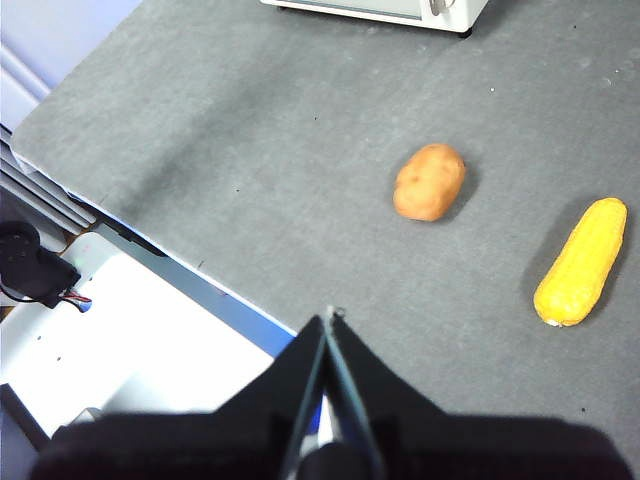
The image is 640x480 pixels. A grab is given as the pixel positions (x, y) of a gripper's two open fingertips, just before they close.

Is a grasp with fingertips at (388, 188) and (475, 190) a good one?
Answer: Yes

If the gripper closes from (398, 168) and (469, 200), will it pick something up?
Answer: Yes

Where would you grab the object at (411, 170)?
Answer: [[387, 199], [473, 175]]

